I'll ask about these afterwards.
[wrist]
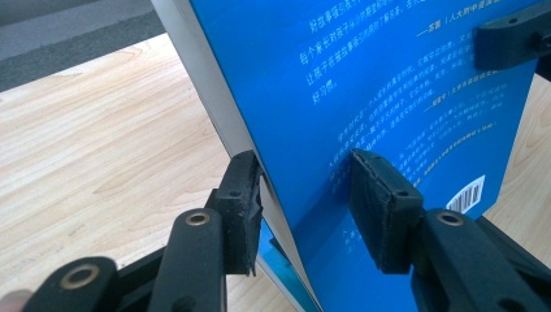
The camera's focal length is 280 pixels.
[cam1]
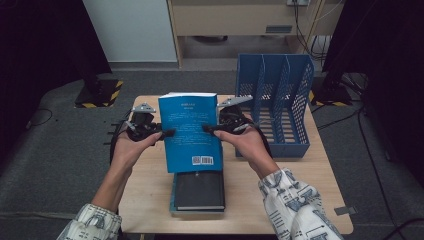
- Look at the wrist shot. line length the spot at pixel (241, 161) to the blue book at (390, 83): 7.1 centimeters
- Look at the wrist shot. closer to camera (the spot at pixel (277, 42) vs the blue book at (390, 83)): the spot at pixel (277, 42)
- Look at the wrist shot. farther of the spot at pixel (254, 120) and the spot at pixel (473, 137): the spot at pixel (473, 137)
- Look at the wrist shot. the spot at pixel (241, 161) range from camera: 8.9 centimeters
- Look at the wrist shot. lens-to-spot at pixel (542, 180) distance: 36.1 centimeters
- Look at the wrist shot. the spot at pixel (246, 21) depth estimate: 6.3 centimeters
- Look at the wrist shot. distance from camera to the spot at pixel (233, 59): 6.4 centimeters
